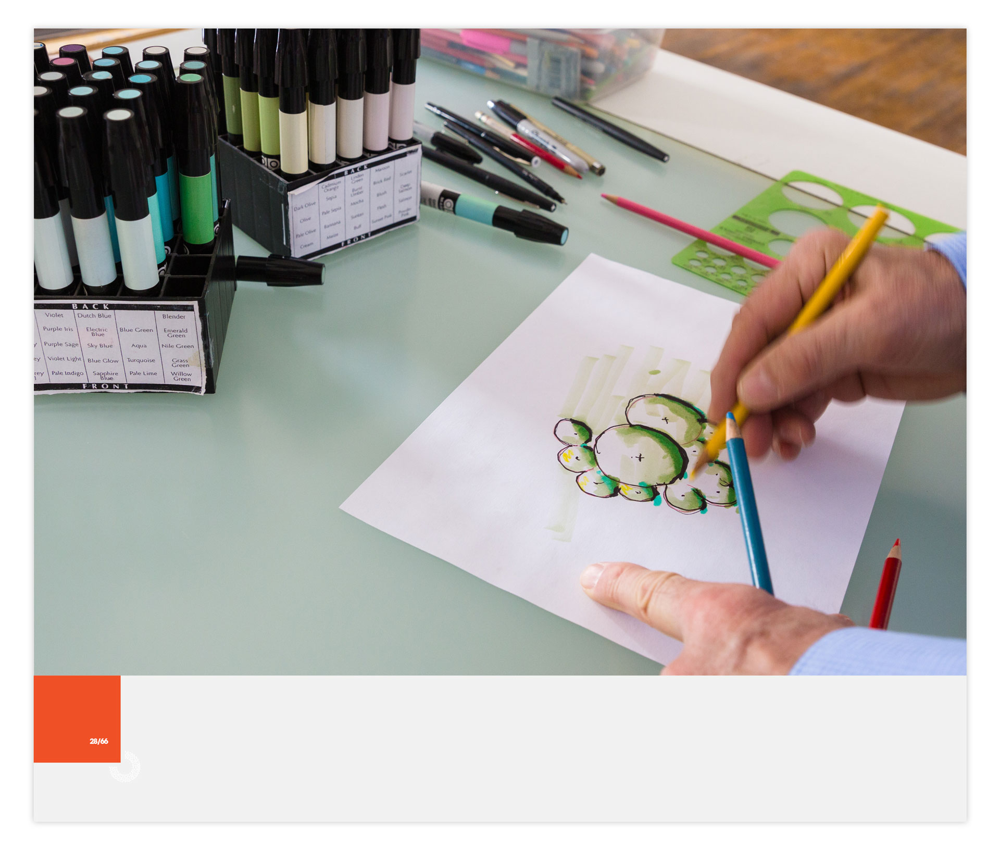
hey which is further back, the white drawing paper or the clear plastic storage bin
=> the clear plastic storage bin
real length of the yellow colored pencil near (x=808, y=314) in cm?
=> 17.0 cm
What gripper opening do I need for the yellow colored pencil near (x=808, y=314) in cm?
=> 0.9 cm
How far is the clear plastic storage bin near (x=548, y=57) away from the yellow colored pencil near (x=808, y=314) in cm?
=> 43.9 cm
